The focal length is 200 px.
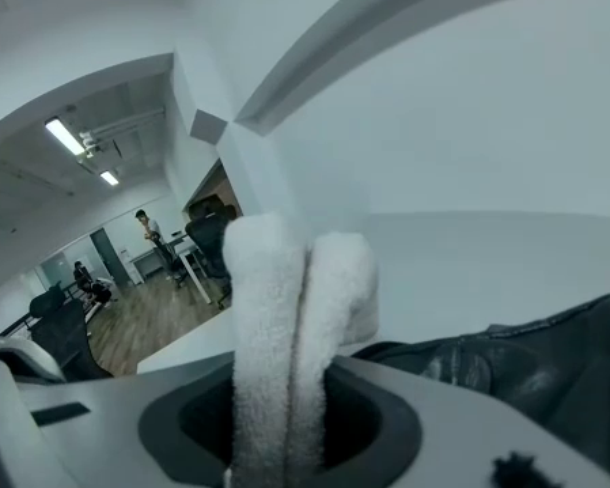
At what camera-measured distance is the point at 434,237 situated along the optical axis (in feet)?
1.678

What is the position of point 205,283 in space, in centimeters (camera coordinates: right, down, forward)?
(-157.5, 63.0, 299.7)

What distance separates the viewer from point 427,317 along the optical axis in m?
0.297

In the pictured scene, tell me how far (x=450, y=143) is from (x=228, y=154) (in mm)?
1267

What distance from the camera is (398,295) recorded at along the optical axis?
369 millimetres

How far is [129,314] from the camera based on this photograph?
110.59 inches

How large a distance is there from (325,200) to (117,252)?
6312 millimetres

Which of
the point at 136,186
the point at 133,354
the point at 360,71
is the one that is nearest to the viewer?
the point at 360,71

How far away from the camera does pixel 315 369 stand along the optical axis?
7.6cm

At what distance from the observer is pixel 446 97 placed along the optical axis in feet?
1.544

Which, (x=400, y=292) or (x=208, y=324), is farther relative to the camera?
(x=208, y=324)

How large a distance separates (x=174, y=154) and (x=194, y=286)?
238.8 centimetres

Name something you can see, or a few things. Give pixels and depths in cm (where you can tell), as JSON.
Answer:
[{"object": "backpack", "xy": [569, 377]}, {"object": "cloth", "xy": [284, 309], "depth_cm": 7.9}]

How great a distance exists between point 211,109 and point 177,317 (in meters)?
2.405

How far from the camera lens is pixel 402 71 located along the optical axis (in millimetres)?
514

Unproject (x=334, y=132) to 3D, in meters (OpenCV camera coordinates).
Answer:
(0.136, -0.487, 0.836)

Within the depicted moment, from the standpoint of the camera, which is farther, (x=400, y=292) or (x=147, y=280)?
(x=147, y=280)

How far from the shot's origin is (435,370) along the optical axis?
14.7 cm
